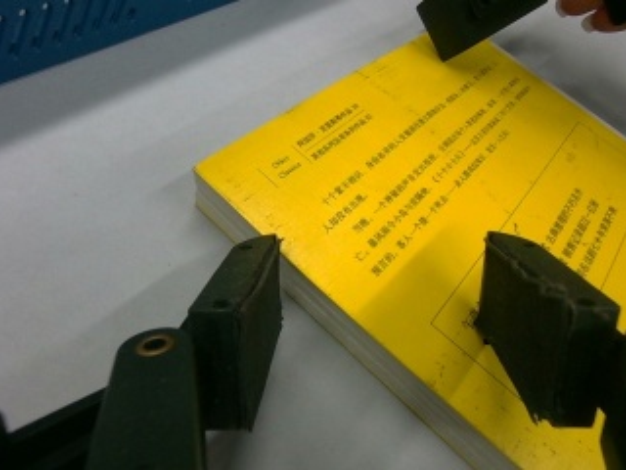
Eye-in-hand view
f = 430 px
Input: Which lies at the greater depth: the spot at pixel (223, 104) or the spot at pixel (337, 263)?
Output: spot at pixel (223, 104)
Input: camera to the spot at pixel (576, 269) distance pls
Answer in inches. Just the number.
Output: 4.2
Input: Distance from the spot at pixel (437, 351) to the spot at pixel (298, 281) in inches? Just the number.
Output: 1.4
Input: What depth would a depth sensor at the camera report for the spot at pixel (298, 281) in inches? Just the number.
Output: 4.0
